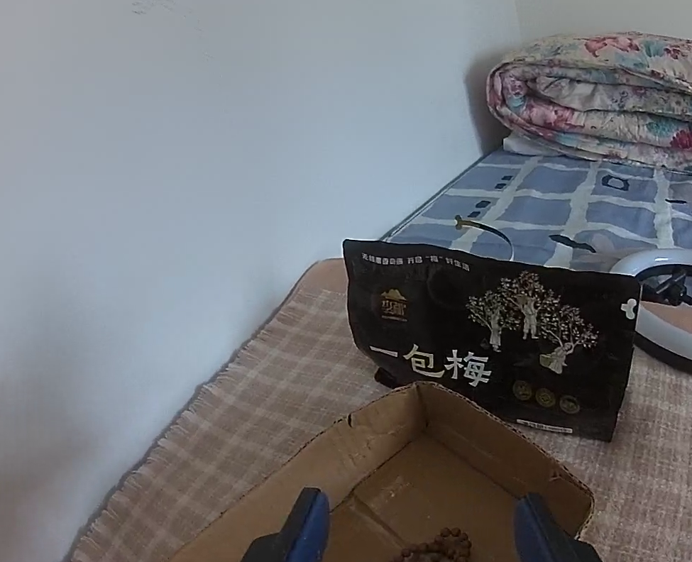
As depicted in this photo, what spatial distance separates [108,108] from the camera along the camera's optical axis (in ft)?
1.221

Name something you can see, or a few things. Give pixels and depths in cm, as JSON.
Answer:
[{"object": "box", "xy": [569, 501], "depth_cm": 21.1}]

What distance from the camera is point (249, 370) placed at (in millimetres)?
488

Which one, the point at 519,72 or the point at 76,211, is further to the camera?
the point at 519,72

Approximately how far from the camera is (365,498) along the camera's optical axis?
0.297 m

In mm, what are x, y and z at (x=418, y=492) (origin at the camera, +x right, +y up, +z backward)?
(51, -153, -289)

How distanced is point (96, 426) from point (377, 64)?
0.675 m

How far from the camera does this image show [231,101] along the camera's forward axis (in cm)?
49.1

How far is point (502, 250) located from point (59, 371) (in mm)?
576

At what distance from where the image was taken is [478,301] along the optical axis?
309 mm

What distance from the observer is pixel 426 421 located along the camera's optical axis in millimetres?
330

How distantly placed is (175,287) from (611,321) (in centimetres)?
42.3

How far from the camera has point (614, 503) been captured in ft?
0.772

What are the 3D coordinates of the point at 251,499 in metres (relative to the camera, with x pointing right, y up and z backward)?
(-0.068, -0.142, -0.265)

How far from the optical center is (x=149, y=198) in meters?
0.429

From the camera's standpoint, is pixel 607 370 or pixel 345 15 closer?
pixel 607 370

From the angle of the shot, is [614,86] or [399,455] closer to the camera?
[399,455]

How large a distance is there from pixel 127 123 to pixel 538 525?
1.548 feet
